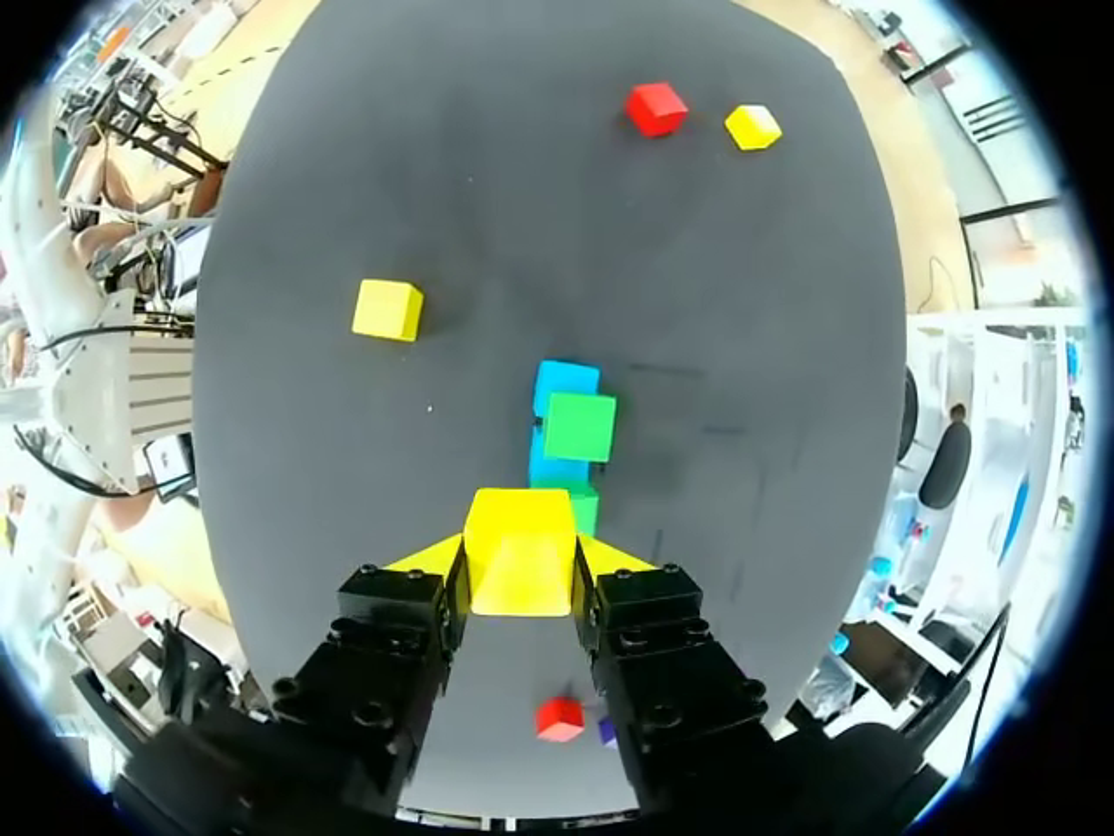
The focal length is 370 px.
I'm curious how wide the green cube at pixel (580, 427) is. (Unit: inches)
1.3 in.

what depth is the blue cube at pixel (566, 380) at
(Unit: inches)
7.5 in.

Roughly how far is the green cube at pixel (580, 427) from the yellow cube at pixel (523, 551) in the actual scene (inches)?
3.2 in.

